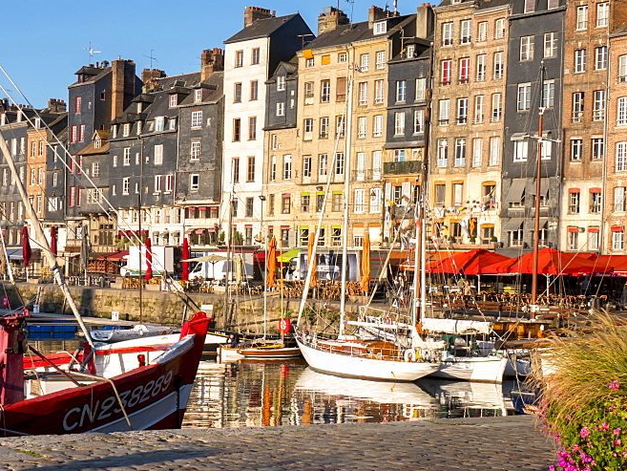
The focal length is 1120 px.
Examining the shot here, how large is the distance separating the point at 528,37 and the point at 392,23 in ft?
41.5

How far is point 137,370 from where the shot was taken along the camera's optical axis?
19.4 m

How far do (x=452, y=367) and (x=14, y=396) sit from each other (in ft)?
73.5

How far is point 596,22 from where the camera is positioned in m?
60.6

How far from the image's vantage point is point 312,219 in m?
76.0

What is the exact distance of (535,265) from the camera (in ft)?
149

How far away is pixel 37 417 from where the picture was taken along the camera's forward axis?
1603 centimetres

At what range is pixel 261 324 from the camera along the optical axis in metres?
55.2

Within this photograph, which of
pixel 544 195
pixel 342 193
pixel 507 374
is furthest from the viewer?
pixel 342 193

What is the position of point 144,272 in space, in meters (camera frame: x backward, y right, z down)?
(-71.29, -10.78, 2.38)

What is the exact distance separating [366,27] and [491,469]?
221 feet

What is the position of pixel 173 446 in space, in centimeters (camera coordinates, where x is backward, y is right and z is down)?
(-1205, -152, 228)

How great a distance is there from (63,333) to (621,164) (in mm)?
30248

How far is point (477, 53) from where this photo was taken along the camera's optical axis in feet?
220

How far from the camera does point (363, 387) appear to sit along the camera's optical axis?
3799cm

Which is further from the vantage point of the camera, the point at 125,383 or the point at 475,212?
the point at 475,212

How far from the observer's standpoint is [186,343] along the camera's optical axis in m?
21.5

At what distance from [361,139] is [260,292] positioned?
55.2 ft

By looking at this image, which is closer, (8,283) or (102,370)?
(102,370)

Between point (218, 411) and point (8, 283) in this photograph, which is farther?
point (8, 283)

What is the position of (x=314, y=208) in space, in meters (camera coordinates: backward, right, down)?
(-76.05, 0.07, -1.82)

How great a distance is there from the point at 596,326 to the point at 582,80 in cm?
5469

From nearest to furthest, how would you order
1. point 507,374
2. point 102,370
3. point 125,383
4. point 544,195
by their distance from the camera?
point 125,383
point 102,370
point 507,374
point 544,195
